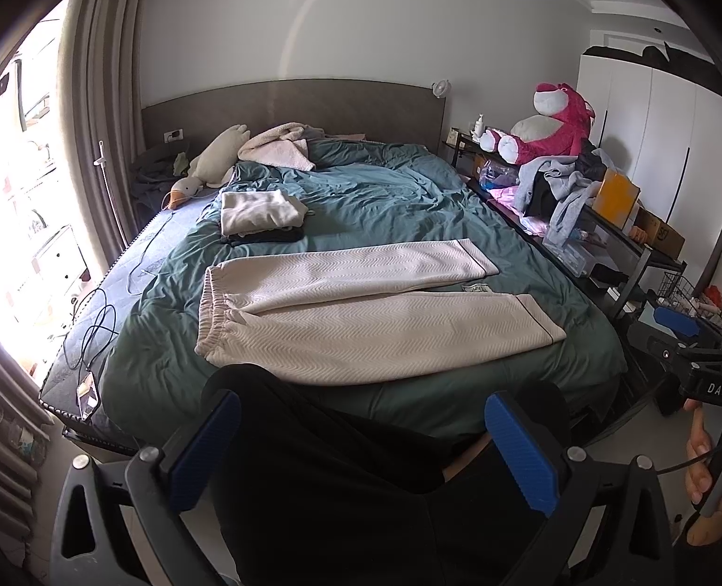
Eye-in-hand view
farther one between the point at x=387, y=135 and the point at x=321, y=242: The point at x=387, y=135.
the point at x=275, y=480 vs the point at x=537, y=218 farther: The point at x=537, y=218.
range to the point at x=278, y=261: 76.7 centimeters.
